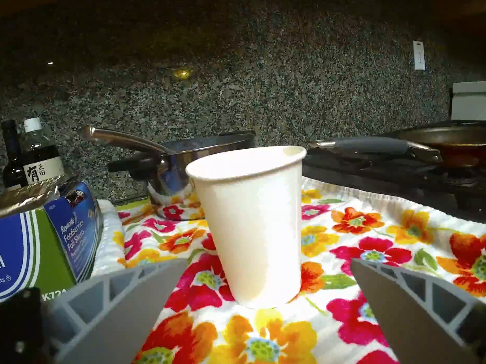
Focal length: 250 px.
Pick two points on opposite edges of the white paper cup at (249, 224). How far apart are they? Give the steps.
Physical span: about 12.5 cm
Endpoints: (245, 149), (254, 308)
Apparent span = sqrt((254 - 245)^2 + (308 - 149)^2) = 159 px
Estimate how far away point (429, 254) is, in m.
0.211
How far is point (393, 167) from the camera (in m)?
0.421
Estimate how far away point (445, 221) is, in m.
0.225
